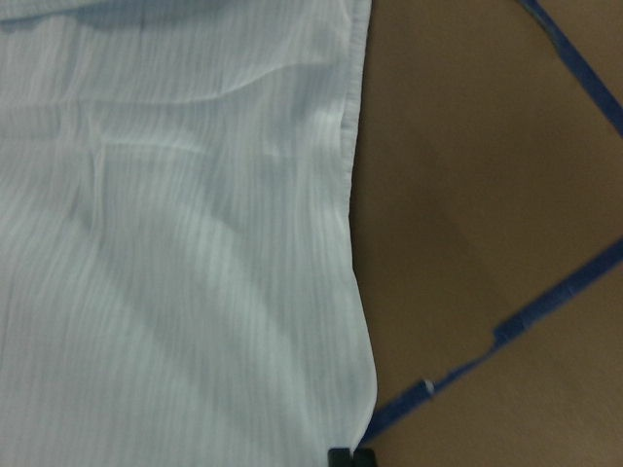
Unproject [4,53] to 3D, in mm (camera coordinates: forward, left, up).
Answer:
(240, 166, 96)

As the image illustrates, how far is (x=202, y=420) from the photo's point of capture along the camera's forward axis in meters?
0.21

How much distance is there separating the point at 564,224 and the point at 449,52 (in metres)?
0.11

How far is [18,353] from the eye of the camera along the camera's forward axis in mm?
224

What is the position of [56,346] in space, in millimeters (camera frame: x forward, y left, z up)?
(225, 128, -57)

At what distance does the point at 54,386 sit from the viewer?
0.22 m

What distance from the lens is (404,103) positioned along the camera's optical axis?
235 millimetres

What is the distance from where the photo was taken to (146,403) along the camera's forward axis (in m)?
0.22

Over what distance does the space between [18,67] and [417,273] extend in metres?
0.24

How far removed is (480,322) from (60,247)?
216 millimetres

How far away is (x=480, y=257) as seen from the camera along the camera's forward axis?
0.748 ft

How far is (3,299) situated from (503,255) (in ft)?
0.83

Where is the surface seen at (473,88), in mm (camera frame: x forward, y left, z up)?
(236, -84, 75)

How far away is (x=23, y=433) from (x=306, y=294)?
6.15 inches

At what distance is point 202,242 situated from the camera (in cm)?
22.7

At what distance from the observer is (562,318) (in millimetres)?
225

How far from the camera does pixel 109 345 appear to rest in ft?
0.73

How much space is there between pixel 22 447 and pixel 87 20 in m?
0.22
